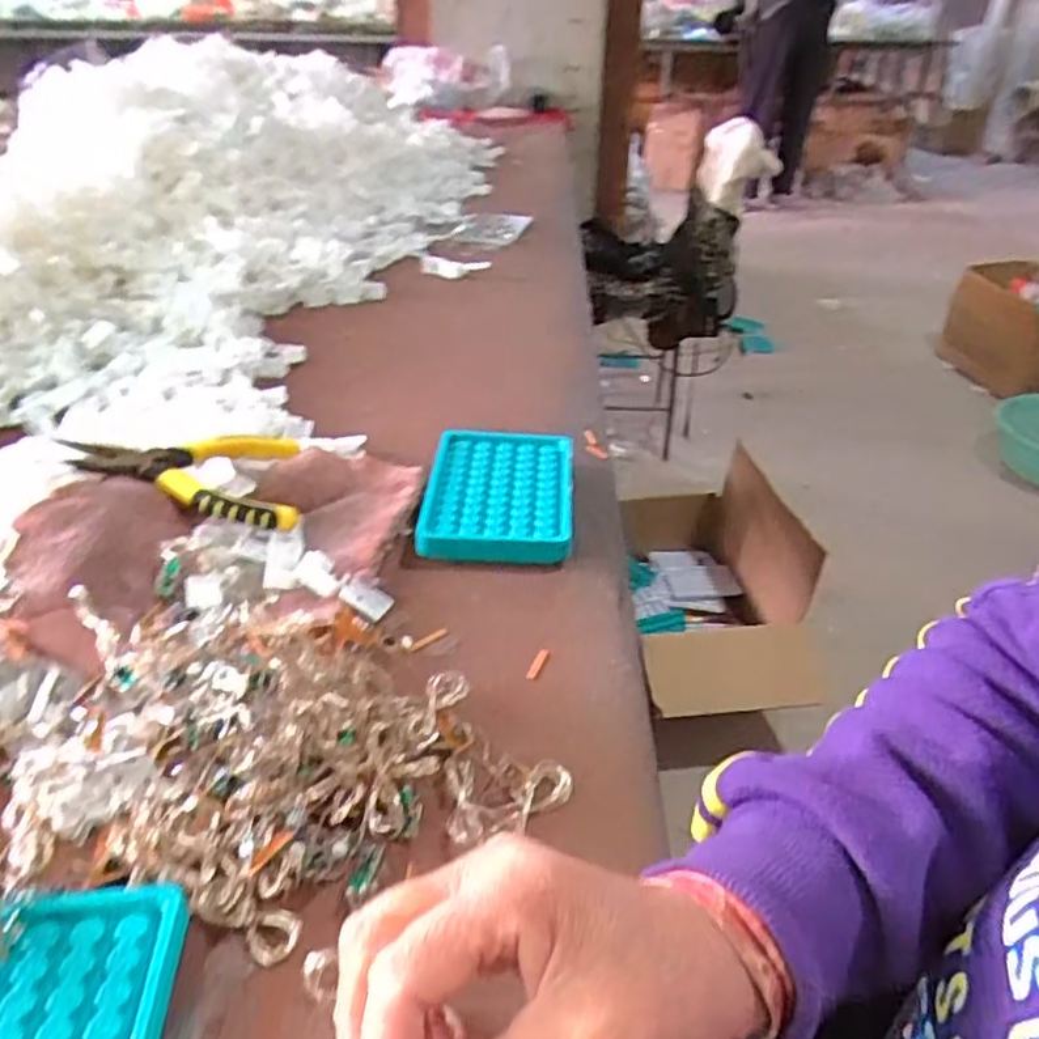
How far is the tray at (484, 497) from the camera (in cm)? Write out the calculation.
Opposite edges: (420, 502), (573, 501)
True span across the line of sight: about 10.5 cm
Span in the image = sqrt((573 - 420)^2 + (502 - 501)^2) = 153 px
Focal length: about 800 px
Distance from the camera = focal length * true span / span in the image = 800 * 10.5 / 153 = 54.9 cm
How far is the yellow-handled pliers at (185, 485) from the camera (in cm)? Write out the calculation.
Opposite edges: (57, 443), (301, 448)
True span across the line of sight: about 16.0 cm
Span in the image = sqrt((301 - 57)^2 + (448 - 443)^2) = 244 px
Distance from the camera = focal length * true span / span in the image = 800 * 16.0 / 244 = 52.5 cm
